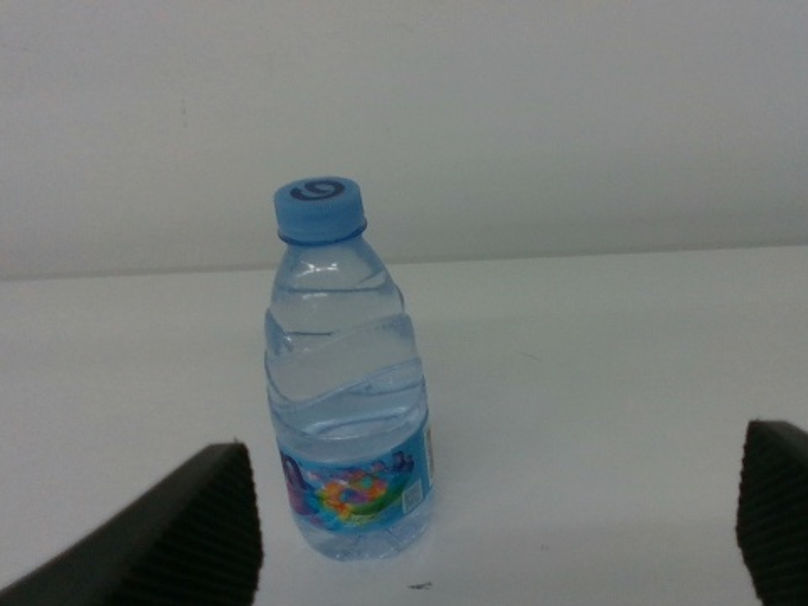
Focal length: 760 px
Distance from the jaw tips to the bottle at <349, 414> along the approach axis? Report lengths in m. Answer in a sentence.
The along-axis distance from the fingertips to the bottle at <349, 414> works out to 0.159m.
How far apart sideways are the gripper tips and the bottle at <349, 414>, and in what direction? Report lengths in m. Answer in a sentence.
The left/right displacement of the bottle at <349, 414> relative to the tool tip is 0.053m left.
